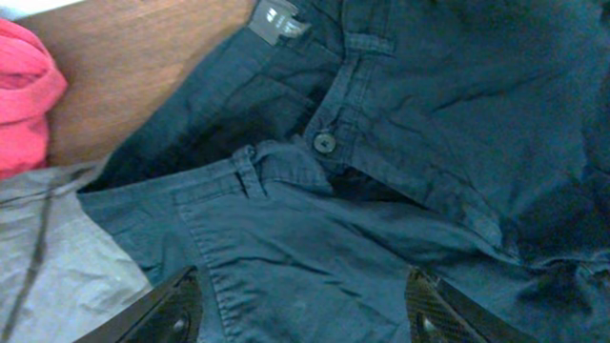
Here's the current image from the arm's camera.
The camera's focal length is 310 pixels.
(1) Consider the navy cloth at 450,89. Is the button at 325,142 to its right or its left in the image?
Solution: left
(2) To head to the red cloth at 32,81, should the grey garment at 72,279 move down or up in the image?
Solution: up
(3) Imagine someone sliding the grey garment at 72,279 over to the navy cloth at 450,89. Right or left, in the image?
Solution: right
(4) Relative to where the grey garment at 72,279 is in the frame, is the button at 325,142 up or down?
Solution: up
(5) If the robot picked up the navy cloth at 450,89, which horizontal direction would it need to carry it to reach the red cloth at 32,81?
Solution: left
